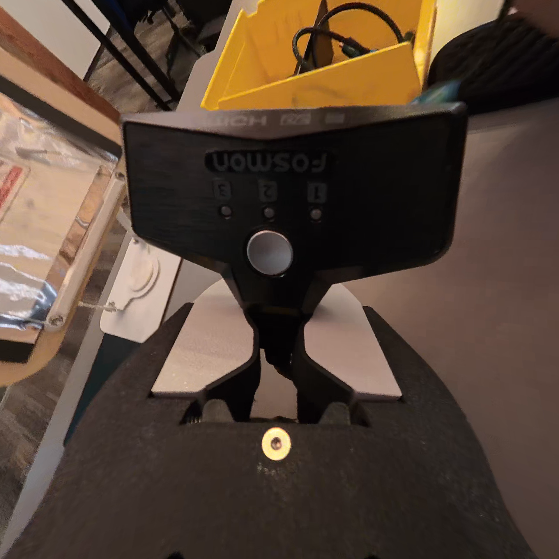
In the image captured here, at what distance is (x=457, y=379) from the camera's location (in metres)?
0.211

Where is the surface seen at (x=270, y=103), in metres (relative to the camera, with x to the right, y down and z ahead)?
(-0.012, -0.238, 0.317)

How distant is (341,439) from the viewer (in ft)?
0.165

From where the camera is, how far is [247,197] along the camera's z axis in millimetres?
64

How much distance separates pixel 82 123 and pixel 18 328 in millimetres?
255

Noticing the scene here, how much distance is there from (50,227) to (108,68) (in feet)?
16.668

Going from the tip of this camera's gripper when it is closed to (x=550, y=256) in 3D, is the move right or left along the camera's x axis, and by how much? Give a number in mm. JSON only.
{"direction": "right", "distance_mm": 246}

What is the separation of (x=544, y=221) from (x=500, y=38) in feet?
0.774

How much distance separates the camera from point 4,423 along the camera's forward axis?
179.2cm

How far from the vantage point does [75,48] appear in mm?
3603

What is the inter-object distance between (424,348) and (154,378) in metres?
0.243

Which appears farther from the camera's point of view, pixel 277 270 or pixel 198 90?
pixel 198 90

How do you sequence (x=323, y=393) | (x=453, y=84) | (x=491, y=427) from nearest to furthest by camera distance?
(x=323, y=393), (x=491, y=427), (x=453, y=84)

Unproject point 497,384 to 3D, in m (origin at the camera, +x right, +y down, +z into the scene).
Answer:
(0.185, 0.089, 0.199)

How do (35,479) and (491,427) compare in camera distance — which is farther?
(35,479)

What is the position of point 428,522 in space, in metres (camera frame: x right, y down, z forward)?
(0.025, 0.041, 0.040)

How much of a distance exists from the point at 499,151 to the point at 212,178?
0.341 metres

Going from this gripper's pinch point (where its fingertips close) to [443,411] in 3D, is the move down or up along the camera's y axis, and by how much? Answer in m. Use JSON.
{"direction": "down", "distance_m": 0.042}

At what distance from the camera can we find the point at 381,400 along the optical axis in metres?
0.062

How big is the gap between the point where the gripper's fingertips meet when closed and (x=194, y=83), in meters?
0.726

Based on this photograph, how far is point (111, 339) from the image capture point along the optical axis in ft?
1.396

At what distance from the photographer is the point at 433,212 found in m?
0.058

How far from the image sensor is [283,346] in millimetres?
101

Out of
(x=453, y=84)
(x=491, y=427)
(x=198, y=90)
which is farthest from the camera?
(x=198, y=90)

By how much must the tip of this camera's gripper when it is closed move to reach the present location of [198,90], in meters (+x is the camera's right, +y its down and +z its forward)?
(-0.202, -0.468, 0.448)

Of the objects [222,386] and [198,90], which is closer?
[222,386]

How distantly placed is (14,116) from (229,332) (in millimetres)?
378
